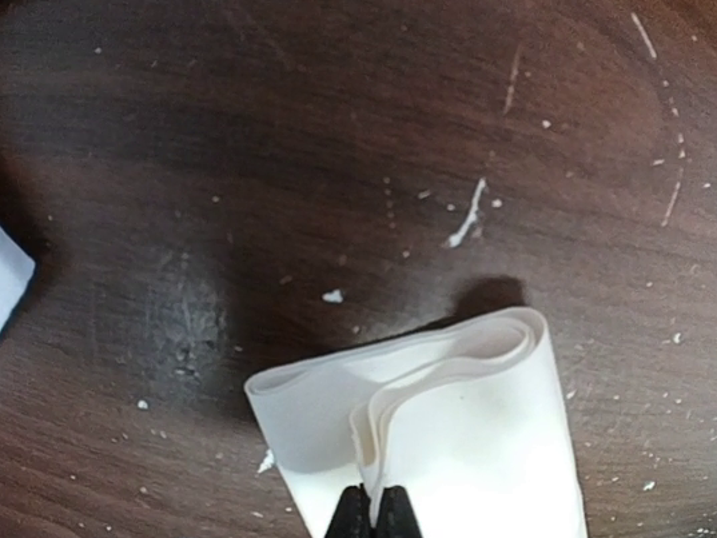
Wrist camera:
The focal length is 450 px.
- range to the surface at <478, 80>: 8.5 centimetres
- closer one (the surface at <74, 102>, the surface at <534, 337>): the surface at <74, 102>
- the surface at <27, 222> distance to camera: 8.5 centimetres
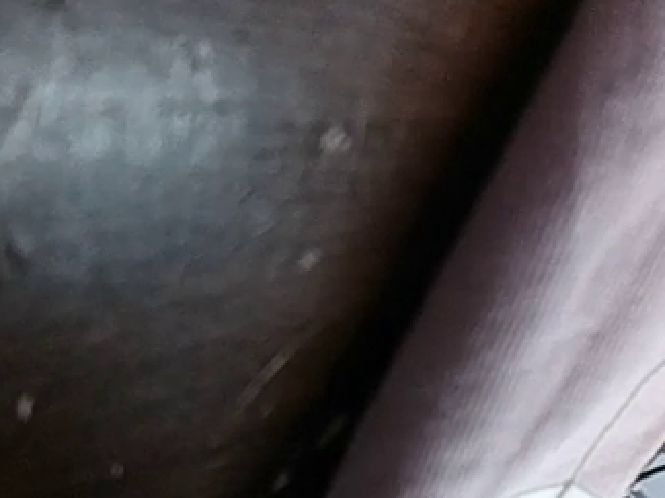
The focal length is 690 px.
- range to the surface at <501, 363>: 5.6 centimetres
- closer one (the surface at <27, 33>, the surface at <425, 488>): the surface at <27, 33>
- the surface at <267, 50> distance to camera: 3.2 centimetres
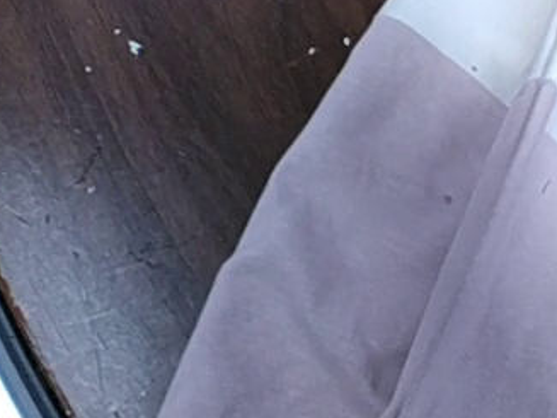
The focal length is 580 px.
- range to the surface at <547, 325>: 13.9 centimetres
- the surface at <79, 96> distance to camera: 14.8 centimetres
